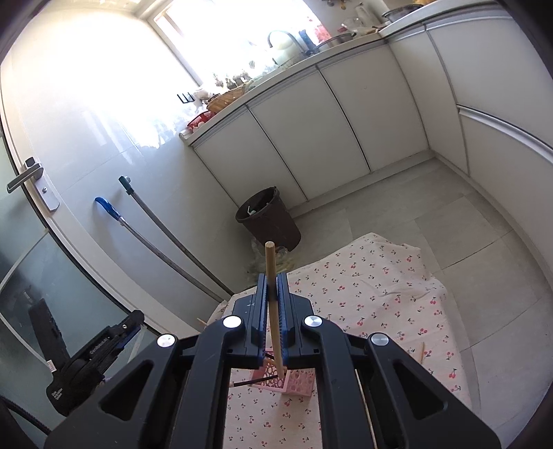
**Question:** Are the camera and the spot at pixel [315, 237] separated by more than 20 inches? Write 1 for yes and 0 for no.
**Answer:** 1

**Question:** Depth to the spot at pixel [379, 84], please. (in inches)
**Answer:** I'd say 29.9 inches.

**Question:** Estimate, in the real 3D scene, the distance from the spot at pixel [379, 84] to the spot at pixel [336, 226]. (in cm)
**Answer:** Straight line: 77.3 centimetres.

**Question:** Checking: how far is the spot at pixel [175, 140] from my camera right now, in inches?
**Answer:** Somewhere near 39.1 inches.

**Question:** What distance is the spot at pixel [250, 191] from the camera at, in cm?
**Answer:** About 123.2 centimetres from the camera.

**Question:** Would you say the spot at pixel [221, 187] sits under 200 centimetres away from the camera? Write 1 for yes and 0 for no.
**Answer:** 1

